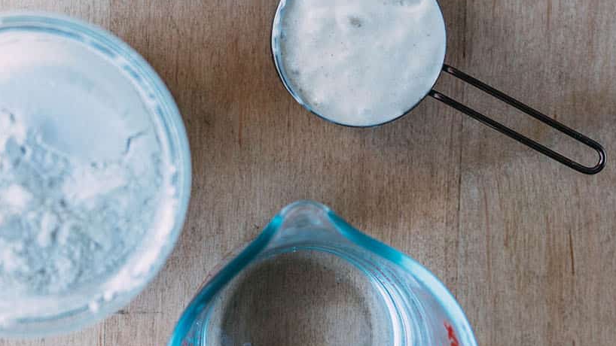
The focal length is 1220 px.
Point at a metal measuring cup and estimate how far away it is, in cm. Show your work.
Position in the image: (434, 92)
Endpoints: (278, 10), (603, 164)
Apparent span = sqrt((603 - 278)^2 + (164 - 10)^2) = 360 px
Real span ≈ 15.9 cm
Distance from the camera = focal length * real span / apparent span = 1220 * 15.9 / 360 = 53.9 cm
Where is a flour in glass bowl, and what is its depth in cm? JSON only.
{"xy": [28, 178], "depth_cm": 47.3}
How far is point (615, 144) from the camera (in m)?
0.565
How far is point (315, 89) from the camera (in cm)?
53.5
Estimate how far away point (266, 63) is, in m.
0.552
